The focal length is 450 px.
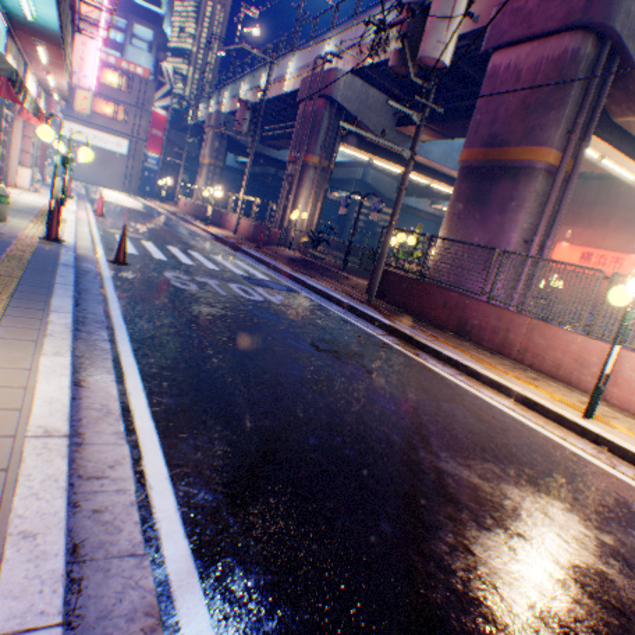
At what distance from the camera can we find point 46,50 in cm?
1213

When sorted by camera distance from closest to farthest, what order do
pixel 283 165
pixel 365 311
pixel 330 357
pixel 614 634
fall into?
pixel 614 634 → pixel 330 357 → pixel 365 311 → pixel 283 165

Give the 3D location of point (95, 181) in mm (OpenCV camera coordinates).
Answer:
(-23318, -14254, 48668)

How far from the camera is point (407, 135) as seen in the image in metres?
25.0

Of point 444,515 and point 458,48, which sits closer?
point 444,515

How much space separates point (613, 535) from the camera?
3.68m

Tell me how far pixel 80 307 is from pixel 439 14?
10116mm

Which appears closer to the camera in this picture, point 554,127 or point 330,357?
point 330,357

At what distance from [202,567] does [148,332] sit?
4047 millimetres

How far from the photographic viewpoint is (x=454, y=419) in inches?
218

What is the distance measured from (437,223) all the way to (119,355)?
188 ft

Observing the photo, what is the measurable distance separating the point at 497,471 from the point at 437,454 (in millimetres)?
626

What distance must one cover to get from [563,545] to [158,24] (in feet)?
282

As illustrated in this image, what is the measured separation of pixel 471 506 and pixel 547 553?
624 mm

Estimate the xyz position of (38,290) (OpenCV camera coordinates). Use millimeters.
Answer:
(-3450, -326, 5713)

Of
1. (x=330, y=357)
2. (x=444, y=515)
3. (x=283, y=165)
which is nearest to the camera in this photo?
(x=444, y=515)

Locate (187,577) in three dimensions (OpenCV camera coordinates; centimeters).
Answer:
(-65, 132, 225)

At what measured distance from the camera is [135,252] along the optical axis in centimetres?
1201

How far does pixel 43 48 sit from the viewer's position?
11.9 meters

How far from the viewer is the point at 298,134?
79.4 ft

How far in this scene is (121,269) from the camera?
30.8 feet

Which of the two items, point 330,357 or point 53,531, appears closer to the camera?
point 53,531

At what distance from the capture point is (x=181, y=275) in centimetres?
1056
